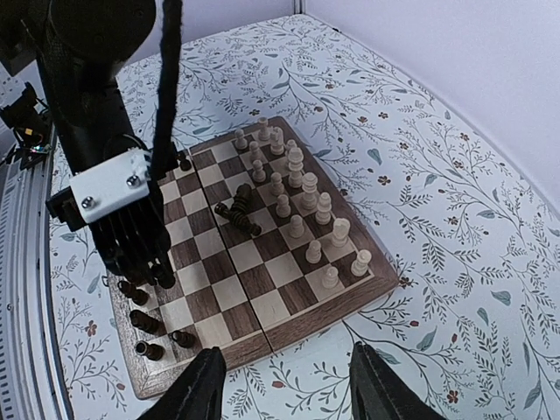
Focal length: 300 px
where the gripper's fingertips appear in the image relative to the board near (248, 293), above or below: below
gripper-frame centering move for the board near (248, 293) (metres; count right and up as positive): (-0.033, -0.106)
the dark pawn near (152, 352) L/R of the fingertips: left
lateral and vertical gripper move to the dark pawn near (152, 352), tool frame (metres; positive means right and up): (-0.118, -0.131)
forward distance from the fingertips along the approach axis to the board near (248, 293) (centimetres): 15.5
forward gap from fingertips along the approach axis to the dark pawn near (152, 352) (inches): 3.7
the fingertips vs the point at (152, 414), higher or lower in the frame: higher
